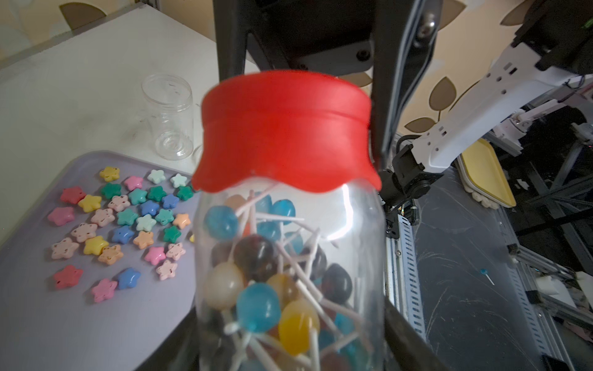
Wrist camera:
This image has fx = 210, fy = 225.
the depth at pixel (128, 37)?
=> 47.3 centimetres
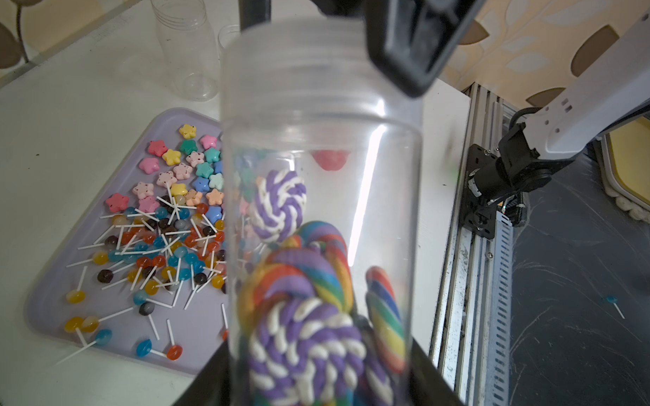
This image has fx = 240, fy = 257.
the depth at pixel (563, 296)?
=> 44.3 centimetres
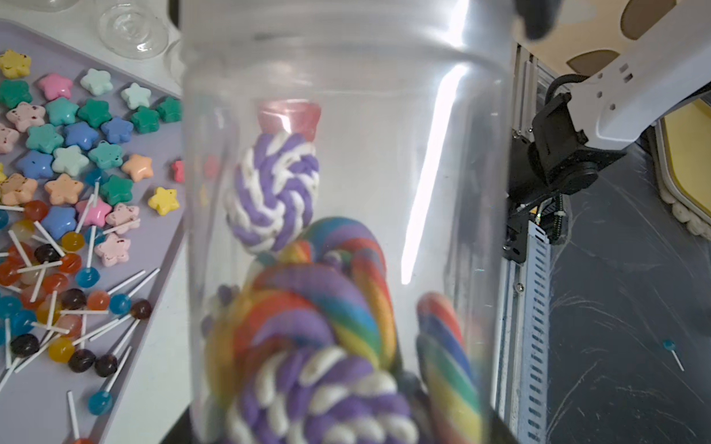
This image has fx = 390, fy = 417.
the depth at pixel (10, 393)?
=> 24.7 centimetres
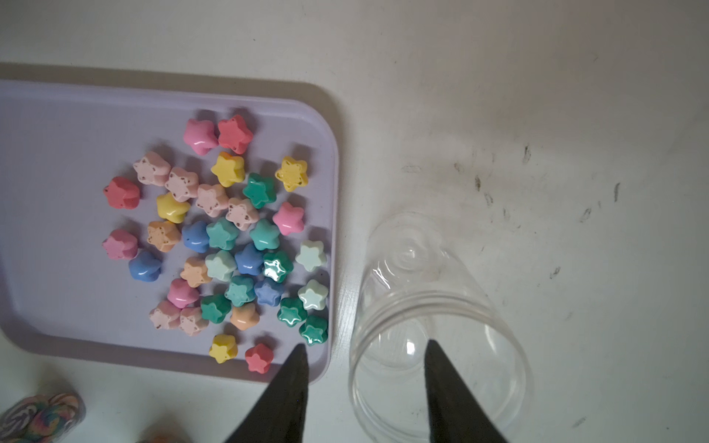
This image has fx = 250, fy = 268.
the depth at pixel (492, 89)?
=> 17.2 centimetres
